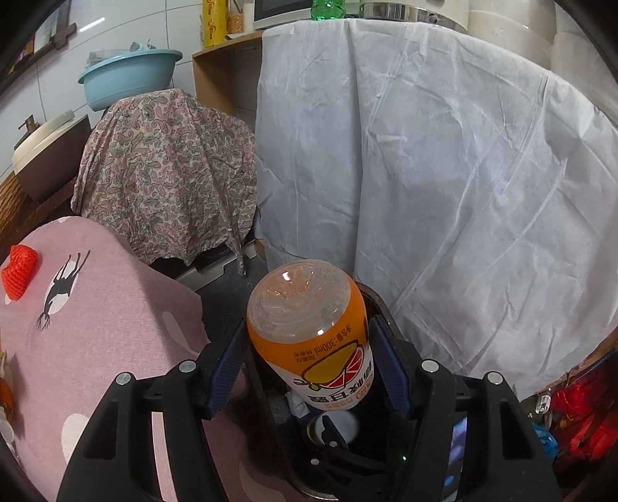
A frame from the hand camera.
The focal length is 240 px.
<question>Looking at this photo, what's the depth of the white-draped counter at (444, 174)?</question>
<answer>~21.8cm</answer>
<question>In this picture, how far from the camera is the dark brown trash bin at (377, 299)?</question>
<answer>~33.4cm</answer>
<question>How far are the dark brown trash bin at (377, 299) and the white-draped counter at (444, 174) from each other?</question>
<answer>~19.8cm</answer>
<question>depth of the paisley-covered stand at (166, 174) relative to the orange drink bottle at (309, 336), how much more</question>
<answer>~43.2cm</answer>
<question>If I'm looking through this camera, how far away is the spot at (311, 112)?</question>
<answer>~33.5cm</answer>
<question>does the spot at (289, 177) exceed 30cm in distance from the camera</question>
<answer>yep</answer>
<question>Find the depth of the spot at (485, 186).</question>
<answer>~18.6cm</answer>
